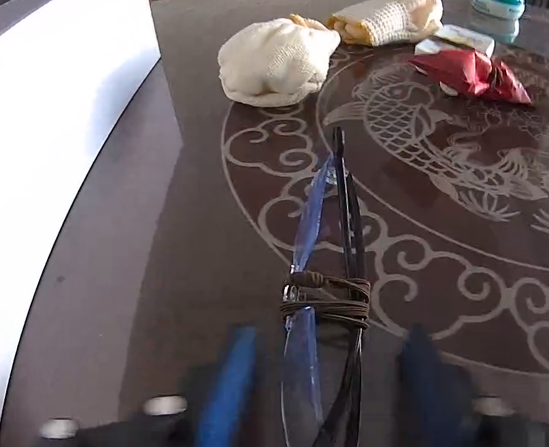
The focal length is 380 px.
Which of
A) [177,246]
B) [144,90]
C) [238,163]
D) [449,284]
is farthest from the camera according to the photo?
[144,90]

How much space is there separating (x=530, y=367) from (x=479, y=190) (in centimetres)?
9.6

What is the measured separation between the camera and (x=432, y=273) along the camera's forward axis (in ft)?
0.476

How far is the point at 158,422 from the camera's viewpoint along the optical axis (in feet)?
0.233

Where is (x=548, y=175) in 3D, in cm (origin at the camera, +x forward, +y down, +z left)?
(17.7, -3.0, -15.7)

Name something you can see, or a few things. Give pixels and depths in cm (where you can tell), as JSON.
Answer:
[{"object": "counter", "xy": [457, 254], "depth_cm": 15.0}, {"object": "brown cord", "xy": [328, 300]}]

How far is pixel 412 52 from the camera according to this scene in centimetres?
28.6

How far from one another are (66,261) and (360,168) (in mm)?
158

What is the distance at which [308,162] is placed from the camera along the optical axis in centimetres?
19.8

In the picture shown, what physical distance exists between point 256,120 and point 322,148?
50 millimetres

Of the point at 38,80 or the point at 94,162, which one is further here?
the point at 94,162

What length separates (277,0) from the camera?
1.369 ft

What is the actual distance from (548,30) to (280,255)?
1.602ft

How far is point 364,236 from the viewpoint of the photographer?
6.36 inches

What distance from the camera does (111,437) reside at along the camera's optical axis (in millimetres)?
66

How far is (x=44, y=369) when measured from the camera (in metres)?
0.133

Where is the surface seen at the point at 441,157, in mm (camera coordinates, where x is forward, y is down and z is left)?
(192, -37, -91)

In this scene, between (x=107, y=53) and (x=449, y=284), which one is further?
(x=107, y=53)
